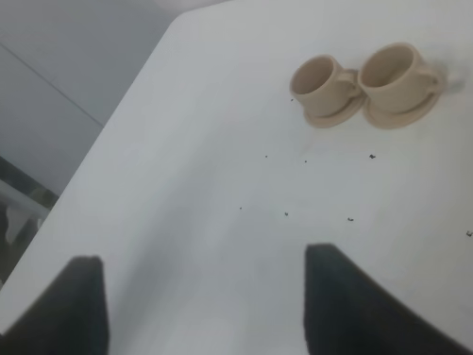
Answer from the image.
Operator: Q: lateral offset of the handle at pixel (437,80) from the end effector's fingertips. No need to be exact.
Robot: Right: 9 inches
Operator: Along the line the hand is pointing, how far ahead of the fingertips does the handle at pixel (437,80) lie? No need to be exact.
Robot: Roughly 15 inches
